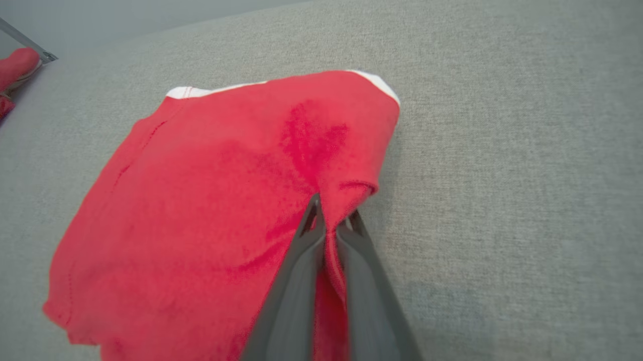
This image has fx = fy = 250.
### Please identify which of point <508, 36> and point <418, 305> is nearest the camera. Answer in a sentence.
It looks like point <418, 305> is nearer.

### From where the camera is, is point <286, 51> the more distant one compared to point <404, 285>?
Yes.

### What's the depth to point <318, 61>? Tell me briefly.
Roughly 18.6 centimetres from the viewpoint.

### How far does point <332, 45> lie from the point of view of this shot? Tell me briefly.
About 19.1 centimetres from the camera.

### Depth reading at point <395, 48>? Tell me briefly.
Approximately 17.4 centimetres.

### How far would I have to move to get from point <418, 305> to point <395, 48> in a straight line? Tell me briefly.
Approximately 16.2 centimetres.

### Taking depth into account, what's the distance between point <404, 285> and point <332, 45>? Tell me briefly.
Close to 17.3 centimetres.

